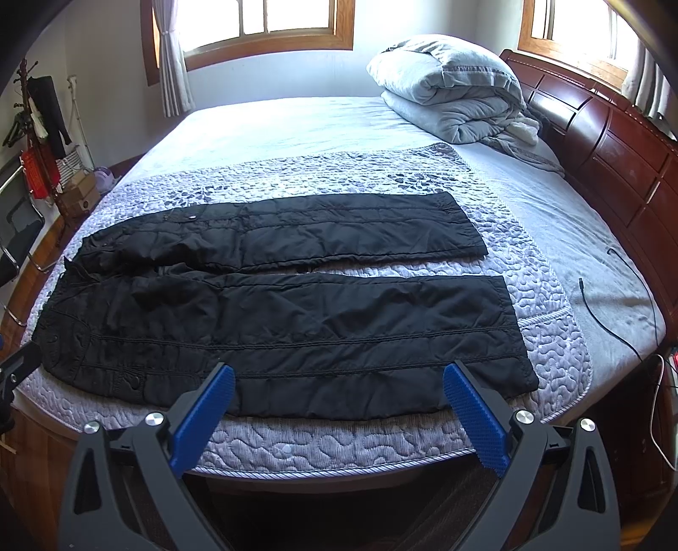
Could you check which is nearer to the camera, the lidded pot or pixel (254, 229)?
no lidded pot in view
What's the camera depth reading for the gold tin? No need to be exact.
not in the image
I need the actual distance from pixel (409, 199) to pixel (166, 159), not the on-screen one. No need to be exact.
90 centimetres
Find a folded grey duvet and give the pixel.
(449, 89)
